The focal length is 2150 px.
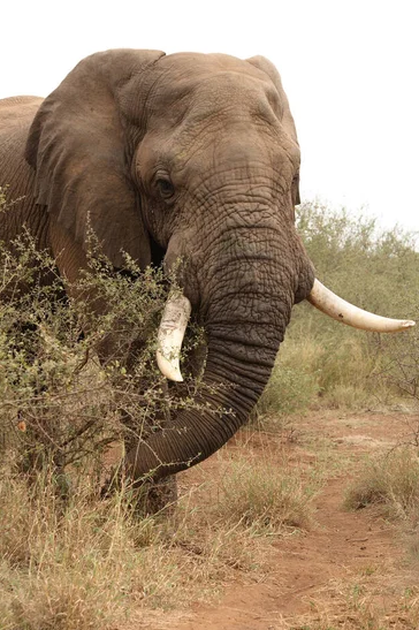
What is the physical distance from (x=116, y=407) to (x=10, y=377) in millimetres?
1191

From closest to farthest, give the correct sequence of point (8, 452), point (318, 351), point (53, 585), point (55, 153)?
point (53, 585) < point (8, 452) < point (55, 153) < point (318, 351)

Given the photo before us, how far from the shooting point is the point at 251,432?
66.9ft

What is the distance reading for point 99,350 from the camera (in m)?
12.5

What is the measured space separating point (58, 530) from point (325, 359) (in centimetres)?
1537

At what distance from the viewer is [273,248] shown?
1142 cm

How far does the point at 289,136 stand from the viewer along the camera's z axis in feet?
40.9

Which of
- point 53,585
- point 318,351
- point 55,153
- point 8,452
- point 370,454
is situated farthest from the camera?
point 318,351

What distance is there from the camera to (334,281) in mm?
30400

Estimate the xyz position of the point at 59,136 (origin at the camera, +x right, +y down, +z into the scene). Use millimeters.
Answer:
(-935, -1110, 13372)

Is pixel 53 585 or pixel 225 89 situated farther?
pixel 225 89

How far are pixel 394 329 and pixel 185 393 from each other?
1356 mm

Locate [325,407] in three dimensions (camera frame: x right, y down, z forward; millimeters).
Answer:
(1281, 1019, 23775)

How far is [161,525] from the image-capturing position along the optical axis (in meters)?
11.9

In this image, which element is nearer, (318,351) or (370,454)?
(370,454)

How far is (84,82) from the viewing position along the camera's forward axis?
13622 millimetres

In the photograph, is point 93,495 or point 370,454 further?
point 370,454

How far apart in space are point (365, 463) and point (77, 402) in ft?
19.2

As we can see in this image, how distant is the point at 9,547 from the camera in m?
9.96

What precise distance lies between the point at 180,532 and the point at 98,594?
3.29 meters

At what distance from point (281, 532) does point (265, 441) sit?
687cm

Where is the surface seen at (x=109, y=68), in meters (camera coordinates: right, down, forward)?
(-0.62, -1.54, 13.47)

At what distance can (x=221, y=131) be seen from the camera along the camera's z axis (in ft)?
38.9
